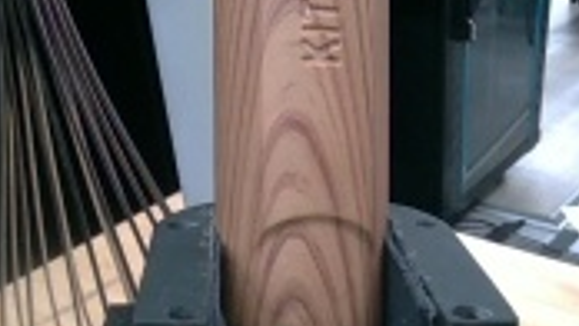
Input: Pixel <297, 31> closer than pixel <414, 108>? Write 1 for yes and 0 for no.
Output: 1
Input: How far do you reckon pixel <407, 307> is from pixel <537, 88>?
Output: approximately 2179 millimetres
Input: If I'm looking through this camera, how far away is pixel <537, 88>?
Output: approximately 2139 millimetres
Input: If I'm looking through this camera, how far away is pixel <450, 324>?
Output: approximately 74 millimetres
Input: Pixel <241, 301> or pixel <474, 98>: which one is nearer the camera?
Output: pixel <241, 301>
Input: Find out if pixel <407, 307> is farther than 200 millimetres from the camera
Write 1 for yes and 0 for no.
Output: 0
